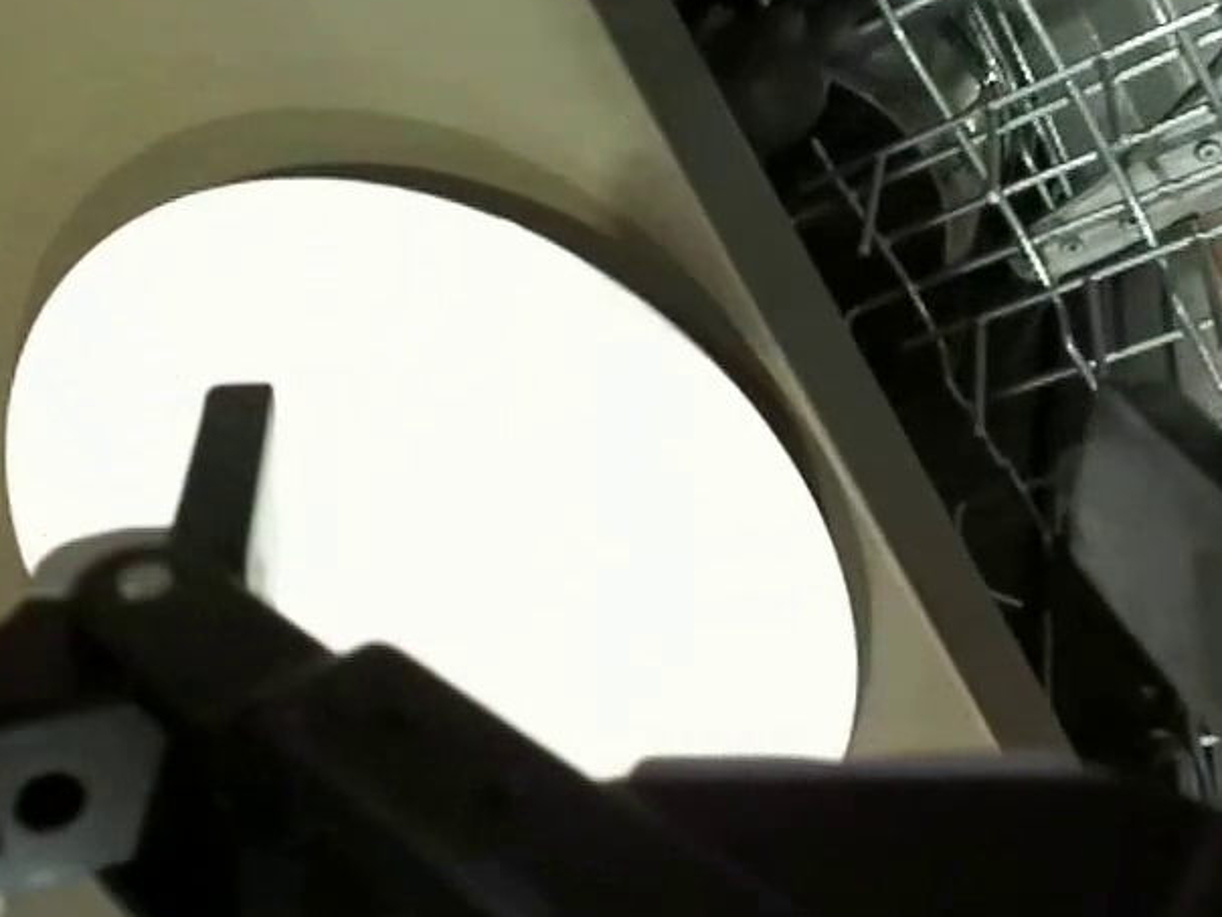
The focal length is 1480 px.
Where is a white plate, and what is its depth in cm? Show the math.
Pixel: (506, 458)
Opposite edges: (41, 310), (850, 606)
Size in pixels = sqrt((850 - 41)^2 + (606 - 310)^2) = 861 px
Actual size: about 18.7 cm
Distance = focal length * actual size / size in pixels = 1480 * 18.7 / 861 = 32.1 cm
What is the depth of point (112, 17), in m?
0.31
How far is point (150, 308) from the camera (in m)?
0.33
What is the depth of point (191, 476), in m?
0.13
